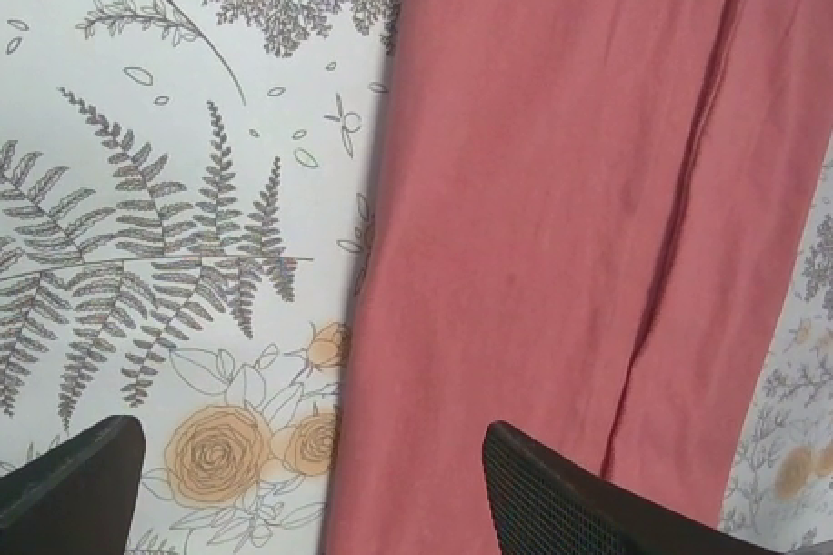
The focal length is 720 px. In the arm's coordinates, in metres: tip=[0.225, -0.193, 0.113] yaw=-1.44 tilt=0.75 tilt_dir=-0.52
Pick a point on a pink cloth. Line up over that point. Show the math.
Pink cloth: at (621, 79)
Spot straight below the gripper: (161, 325)
Error right in the picture ~ 0.191 m
Error up in the picture ~ 0.080 m
Picture right, in the arm's axes = (cos(yaw), sin(yaw)) = (cos(-1.44), sin(-1.44)) = (0.130, -0.991)
Picture up, in the arm's axes = (-sin(yaw), cos(yaw)) = (0.991, 0.130)
Move = error right * picture right + error up * picture up = 0.191 * (0.130, -0.991) + 0.080 * (0.991, 0.130) = (0.104, -0.179) m
Target = tip + move = (0.225, -0.193) + (0.104, -0.179) = (0.329, -0.372) m
Distance to move = sqrt(0.104**2 + (-0.179)**2) = 0.207 m
Lined up to begin with (within 0.02 m)? 0.207 >= 0.02, so no
